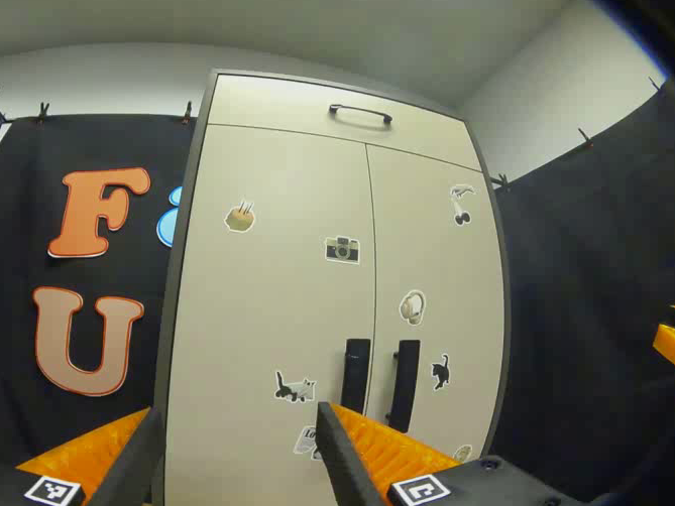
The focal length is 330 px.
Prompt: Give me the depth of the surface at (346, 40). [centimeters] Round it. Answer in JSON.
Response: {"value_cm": 197}

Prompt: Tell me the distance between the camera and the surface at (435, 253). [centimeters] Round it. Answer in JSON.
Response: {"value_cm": 49}

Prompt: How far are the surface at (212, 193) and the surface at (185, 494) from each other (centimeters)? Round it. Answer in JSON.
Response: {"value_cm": 47}

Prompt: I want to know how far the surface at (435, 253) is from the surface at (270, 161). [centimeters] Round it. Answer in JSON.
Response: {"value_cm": 29}

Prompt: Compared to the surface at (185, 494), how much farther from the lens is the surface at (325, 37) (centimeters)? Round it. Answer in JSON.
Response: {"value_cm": 167}

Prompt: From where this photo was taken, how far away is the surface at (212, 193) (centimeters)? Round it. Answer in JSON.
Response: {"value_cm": 40}

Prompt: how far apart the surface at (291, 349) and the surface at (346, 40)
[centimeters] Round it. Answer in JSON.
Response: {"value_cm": 252}

